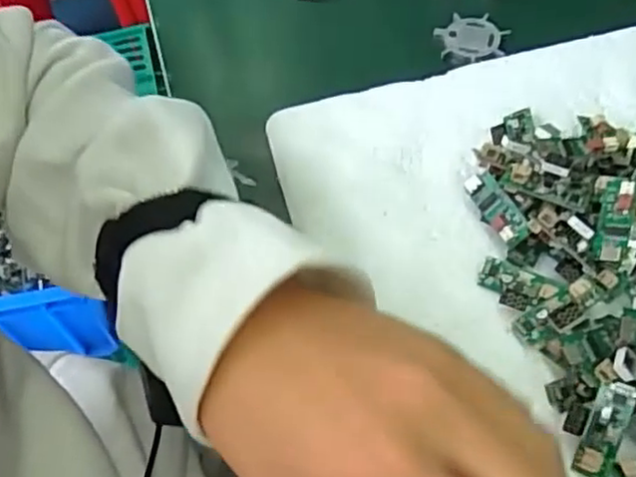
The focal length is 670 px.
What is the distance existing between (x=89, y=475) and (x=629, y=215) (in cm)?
29.5

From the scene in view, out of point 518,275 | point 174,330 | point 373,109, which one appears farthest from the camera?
point 373,109

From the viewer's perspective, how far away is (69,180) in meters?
0.278

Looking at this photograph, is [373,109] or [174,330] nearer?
[174,330]

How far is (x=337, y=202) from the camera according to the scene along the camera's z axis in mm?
340

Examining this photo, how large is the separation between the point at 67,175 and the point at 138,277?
0.233 ft

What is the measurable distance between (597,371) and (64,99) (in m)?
0.253

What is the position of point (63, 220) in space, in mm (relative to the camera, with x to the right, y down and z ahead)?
(-107, -7, 287)

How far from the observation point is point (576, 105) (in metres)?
0.370

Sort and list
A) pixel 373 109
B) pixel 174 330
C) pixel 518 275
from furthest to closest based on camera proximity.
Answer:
pixel 373 109, pixel 518 275, pixel 174 330

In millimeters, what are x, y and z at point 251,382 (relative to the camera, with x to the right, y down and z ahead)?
(-20, 44, 202)

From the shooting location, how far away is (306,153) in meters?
0.354

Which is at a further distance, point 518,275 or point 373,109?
point 373,109

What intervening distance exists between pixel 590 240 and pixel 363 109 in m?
0.141

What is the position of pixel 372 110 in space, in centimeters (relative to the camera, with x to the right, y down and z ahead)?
(3.0, -6.8, 37.4)

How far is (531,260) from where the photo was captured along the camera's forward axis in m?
0.315

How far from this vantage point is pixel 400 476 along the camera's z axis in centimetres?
18.3

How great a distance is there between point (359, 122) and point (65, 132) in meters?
0.152

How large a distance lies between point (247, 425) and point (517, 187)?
0.180 metres

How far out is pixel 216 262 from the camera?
0.230 m

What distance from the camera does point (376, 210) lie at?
0.337 metres

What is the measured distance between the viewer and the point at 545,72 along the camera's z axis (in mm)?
383
